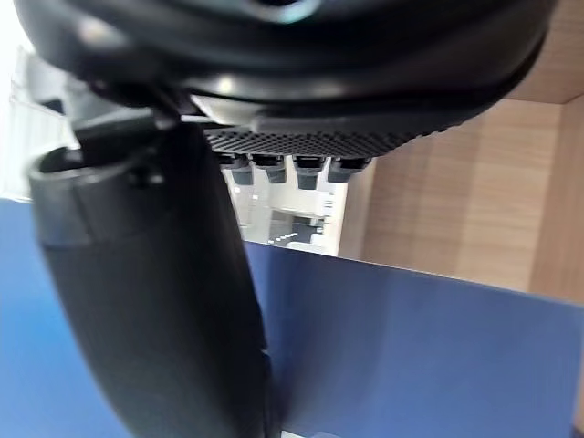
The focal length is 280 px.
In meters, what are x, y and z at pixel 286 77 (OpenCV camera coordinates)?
(-0.002, -0.025, 0.048)

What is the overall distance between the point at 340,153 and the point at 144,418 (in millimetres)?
84

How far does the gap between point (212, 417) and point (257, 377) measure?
0.056 feet

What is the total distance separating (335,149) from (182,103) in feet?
0.141

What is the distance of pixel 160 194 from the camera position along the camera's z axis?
49mm

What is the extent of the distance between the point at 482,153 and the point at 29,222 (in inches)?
22.02

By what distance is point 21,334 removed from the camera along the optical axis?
0.127 meters

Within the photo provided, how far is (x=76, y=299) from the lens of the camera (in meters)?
0.051

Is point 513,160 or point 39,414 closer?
point 39,414

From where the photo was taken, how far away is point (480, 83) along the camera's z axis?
0.051m

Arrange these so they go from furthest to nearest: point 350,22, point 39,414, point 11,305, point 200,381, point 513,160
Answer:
1. point 513,160
2. point 11,305
3. point 39,414
4. point 200,381
5. point 350,22

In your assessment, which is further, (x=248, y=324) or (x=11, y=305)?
(x=11, y=305)

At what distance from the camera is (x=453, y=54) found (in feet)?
0.148

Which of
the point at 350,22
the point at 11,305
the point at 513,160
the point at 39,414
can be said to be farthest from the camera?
the point at 513,160

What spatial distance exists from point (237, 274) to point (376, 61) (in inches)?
2.05

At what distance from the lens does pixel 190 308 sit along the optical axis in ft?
0.183

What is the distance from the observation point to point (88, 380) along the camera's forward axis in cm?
11.7

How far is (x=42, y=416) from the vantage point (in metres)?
0.097

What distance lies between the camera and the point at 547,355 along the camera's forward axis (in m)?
0.111

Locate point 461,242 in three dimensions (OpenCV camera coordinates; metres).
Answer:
(0.276, 0.034, 0.465)

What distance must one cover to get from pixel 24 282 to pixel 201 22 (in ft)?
0.493

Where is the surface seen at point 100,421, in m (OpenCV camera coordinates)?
(-0.079, 0.081, 0.109)

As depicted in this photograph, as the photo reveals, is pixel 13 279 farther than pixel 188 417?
Yes
